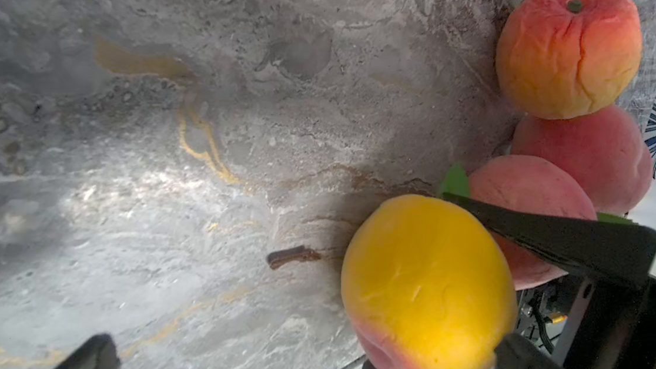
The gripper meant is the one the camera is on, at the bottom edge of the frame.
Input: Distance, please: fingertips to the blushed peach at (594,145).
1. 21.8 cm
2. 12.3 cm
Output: 1.
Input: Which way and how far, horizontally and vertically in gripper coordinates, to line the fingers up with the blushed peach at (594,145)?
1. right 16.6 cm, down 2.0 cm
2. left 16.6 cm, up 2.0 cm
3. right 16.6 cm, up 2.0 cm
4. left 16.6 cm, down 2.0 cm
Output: 1.
